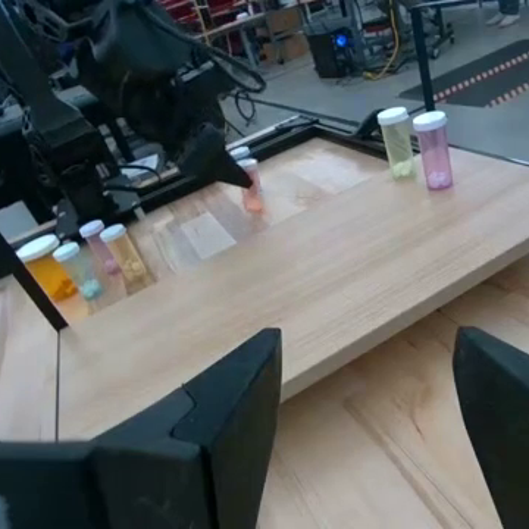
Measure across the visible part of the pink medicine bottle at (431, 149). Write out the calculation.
Real size ≈ 6.5 cm
Opposite edges: (428, 111), (436, 189)
Size in pixels = √((436 − 428)² + (189 − 111)²) = 78 px
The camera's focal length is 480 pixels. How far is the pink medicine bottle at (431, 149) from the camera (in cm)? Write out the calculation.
Depth = focal length × real size / size in pixels = 480 × 6.5 / 78 = 40.0 cm
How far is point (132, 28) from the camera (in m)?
0.408
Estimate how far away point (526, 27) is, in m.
4.701
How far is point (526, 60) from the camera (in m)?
3.812
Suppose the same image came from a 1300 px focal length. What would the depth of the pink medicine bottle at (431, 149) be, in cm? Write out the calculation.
Depth = focal length × real size / size in pixels = 1300 × 6.5 / 78 = 108.3 cm
